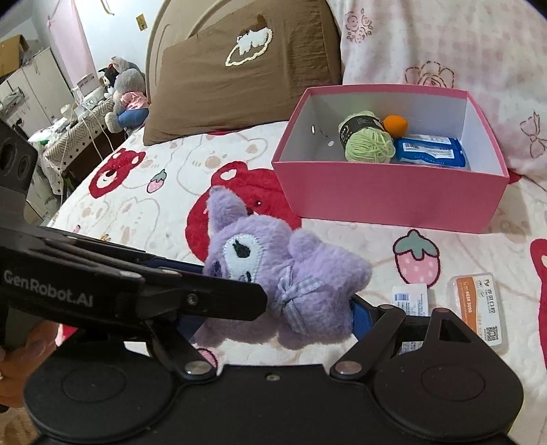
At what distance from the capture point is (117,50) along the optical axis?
95.7cm

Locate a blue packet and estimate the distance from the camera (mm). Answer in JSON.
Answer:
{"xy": [431, 151], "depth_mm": 331}

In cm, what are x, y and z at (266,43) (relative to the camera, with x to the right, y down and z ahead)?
(-1.3, -41.3, 43.2)

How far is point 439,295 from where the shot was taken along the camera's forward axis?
239 mm

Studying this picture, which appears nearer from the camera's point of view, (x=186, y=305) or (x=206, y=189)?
(x=186, y=305)

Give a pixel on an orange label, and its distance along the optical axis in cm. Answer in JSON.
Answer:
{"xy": [477, 310], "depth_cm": 18.6}

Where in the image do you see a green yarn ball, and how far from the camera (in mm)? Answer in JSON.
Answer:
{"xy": [368, 144], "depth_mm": 319}

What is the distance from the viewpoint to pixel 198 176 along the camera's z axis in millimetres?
521

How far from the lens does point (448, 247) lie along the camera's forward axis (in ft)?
0.871

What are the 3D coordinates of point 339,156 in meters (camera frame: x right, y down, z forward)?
(0.117, -0.139, 0.414)

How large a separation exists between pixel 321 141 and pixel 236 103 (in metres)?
0.235

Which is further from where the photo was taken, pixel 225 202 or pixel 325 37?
pixel 325 37

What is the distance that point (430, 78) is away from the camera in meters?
0.306

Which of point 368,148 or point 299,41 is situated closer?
point 368,148

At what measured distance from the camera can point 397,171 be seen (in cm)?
23.5

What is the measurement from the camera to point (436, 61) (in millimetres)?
282

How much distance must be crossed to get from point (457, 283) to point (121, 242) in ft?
1.898

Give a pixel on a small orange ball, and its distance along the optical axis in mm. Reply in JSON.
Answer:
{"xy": [395, 125], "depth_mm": 341}

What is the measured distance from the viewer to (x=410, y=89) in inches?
12.19

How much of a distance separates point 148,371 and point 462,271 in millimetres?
320

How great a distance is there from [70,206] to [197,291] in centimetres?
87.7

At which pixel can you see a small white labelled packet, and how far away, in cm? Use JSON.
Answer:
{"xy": [410, 300], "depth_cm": 23.3}
